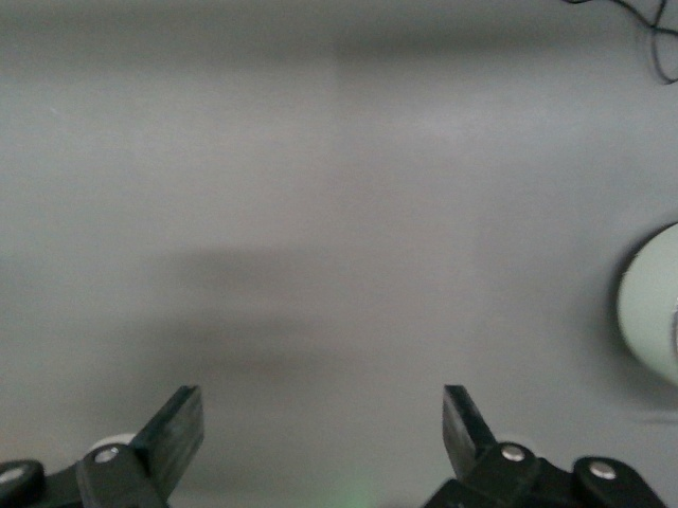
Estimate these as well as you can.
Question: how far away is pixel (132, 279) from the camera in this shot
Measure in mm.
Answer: 674 mm.

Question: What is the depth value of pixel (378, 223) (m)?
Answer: 0.620 m.

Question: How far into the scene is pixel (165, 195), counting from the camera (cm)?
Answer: 64.6 cm.

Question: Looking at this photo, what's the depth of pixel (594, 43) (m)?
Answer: 0.554 m.

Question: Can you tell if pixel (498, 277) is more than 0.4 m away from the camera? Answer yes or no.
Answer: Yes.

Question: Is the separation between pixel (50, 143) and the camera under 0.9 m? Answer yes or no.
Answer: Yes.

